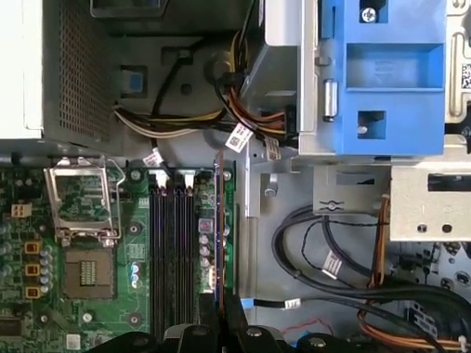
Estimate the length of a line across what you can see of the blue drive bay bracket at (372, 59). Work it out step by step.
True size ~ 4.2 cm
Edge pixels: (330, 59), (444, 61)
Size in the image = sqrt((444 - 330)**2 + (61 - 59)**2) = 114 px
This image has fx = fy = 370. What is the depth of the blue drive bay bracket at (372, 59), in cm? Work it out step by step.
Distance = focal length * true size / size in the image = 370 * 4.2 / 114 = 13.6 cm
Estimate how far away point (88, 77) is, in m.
0.215
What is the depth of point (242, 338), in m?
0.114
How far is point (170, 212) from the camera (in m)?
0.290
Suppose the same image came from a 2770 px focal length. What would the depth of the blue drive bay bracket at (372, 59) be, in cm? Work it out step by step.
Distance = focal length * true size / size in the image = 2770 * 4.2 / 114 = 102.1 cm
